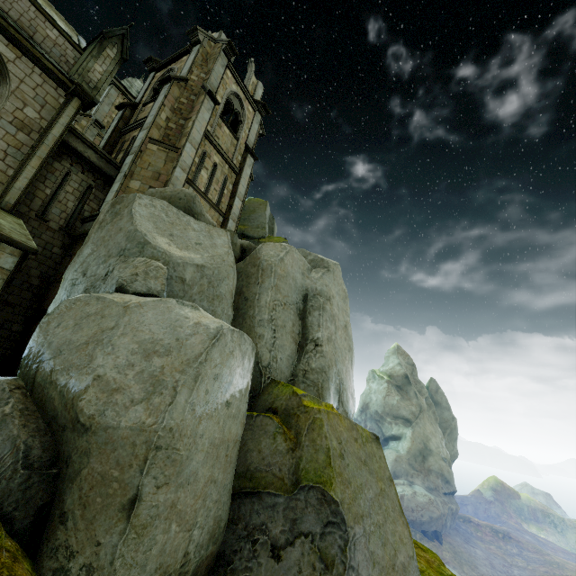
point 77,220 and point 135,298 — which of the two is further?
point 77,220

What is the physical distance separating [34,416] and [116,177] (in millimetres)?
11527

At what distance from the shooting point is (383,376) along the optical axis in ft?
190

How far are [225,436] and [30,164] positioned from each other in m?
11.9

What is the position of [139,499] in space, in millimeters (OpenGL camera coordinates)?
(-2232, -3177, -4316)

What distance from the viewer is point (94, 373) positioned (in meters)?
4.93

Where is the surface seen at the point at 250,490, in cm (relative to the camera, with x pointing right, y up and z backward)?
(-89, -481, -686)

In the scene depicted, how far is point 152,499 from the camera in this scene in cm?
446

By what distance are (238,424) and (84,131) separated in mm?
29572

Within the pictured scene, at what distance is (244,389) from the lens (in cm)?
701

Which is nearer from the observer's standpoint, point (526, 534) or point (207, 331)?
point (207, 331)

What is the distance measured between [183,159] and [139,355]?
39.2 ft

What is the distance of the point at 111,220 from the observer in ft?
30.8

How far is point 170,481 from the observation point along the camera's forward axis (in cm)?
471

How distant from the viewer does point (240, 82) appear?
63.6 feet

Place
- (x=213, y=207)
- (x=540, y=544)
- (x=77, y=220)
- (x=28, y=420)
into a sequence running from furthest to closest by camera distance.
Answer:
(x=540, y=544) > (x=213, y=207) > (x=77, y=220) > (x=28, y=420)

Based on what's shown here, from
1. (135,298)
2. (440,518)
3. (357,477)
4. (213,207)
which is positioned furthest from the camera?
(440,518)

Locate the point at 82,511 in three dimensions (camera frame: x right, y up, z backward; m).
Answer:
(-3.07, -3.34, -4.30)

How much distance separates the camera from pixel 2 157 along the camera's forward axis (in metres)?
10.2

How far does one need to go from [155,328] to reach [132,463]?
2.37 m

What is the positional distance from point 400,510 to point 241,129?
70.3 ft

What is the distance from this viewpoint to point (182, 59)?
59.9 feet
